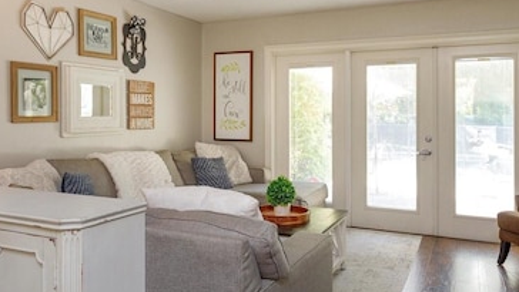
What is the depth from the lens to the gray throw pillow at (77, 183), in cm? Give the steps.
Edge pixels: (60, 184), (93, 186)
Actual size across the view ≈ 24.4 cm
Size in the image = √((93 − 60)² + (186 − 184)²) = 33 px
Focal length ≈ 440 px
Distance from the camera = focal length × actual size ÷ size in the image = 440 × 24.4 ÷ 33 = 325.3 cm
